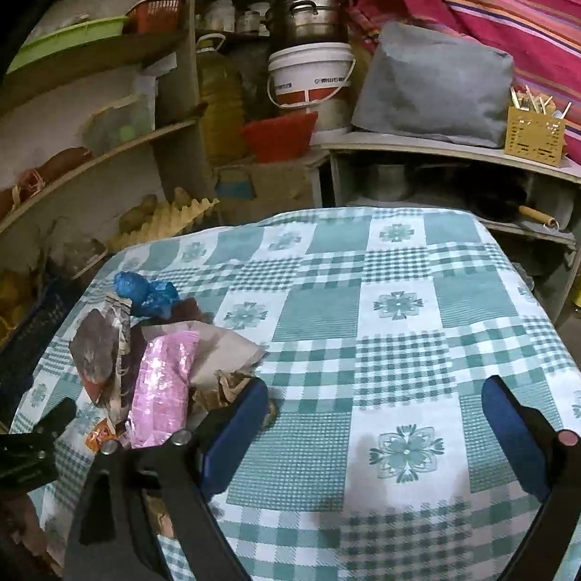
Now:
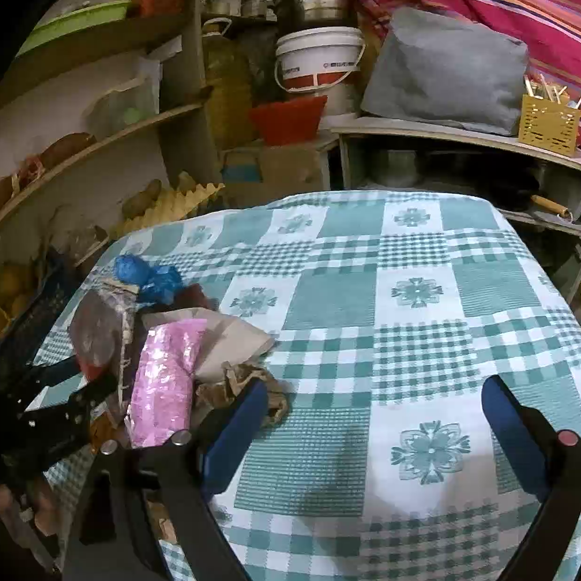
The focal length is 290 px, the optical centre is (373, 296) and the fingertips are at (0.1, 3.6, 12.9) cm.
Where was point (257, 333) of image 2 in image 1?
[248, 344]
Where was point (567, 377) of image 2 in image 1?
[542, 383]
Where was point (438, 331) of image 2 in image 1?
[416, 341]
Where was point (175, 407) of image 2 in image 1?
[172, 411]
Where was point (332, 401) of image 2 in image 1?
[316, 406]
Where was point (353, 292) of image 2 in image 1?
[338, 306]
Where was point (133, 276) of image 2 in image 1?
[132, 292]
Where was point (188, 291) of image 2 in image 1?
[184, 305]
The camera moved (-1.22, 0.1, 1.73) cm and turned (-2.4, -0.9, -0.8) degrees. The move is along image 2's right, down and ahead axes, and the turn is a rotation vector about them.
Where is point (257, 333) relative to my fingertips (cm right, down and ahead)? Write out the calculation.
In image 1: (248, 344)
Lens distortion: small
Without the rotation = (248, 344) rotated by (2.4, 0.9, 0.8) degrees = (254, 330)
Disparity in x = 254 - 257 = -3 px, too small to triangulate
Depth ≈ 21.8 cm
Right of the camera ≈ -9.3 cm
Down from the camera ≈ 2.9 cm
Offset = (right, down, depth) - fingertips = (-9.3, 2.9, 21.8) - (0.1, 3.6, 12.9) = (-9.4, -0.7, 8.9) cm
Between the fingers? no
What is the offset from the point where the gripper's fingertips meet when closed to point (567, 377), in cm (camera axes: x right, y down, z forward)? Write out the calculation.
In image 1: (542, 383)
Lens distortion: too large to triangulate
Depth ≈ 18.4 cm
Right of the camera ≈ 15.3 cm
Down from the camera ≈ 6.4 cm
Offset = (right, down, depth) - fingertips = (15.3, 6.4, 18.4) - (0.1, 3.6, 12.9) = (15.2, 2.8, 5.5) cm
Between the fingers? no
